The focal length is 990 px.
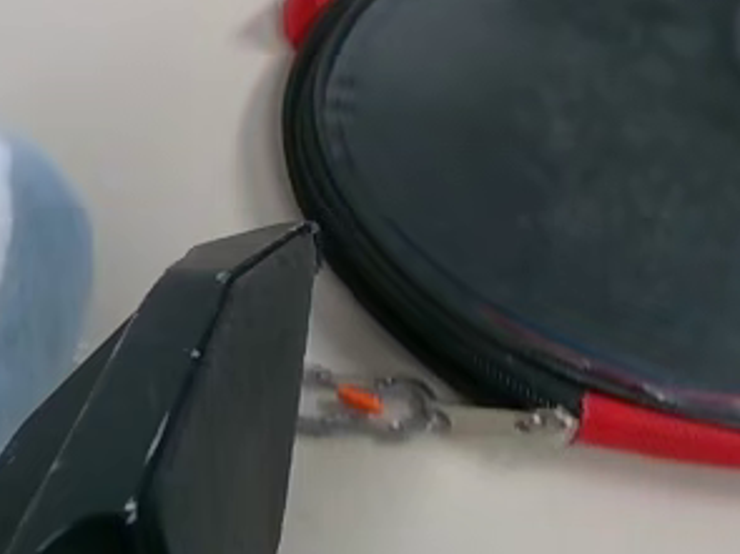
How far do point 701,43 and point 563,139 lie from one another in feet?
0.199

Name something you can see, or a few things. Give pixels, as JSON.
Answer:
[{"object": "short chain", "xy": [437, 414]}]

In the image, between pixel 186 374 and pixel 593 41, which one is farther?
pixel 593 41

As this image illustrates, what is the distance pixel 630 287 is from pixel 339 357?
0.201ft

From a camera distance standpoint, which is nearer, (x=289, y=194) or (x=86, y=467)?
(x=86, y=467)

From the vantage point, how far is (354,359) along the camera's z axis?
7.89 inches

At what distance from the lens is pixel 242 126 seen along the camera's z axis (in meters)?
0.237

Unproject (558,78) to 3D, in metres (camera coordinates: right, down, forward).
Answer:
(0.047, -0.049, 0.240)

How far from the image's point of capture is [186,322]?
7.6 cm

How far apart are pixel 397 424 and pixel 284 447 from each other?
100 millimetres

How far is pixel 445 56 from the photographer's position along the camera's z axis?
0.783 feet

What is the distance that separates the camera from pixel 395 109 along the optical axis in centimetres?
22.5

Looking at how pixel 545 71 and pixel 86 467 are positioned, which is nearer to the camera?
pixel 86 467

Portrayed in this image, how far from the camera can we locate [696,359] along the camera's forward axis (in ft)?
0.630

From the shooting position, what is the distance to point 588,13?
25.6 cm

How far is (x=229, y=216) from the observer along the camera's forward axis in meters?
0.218

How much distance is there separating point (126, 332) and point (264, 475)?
0.059 ft

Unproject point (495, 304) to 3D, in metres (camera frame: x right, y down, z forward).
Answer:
(0.025, 0.005, 0.195)
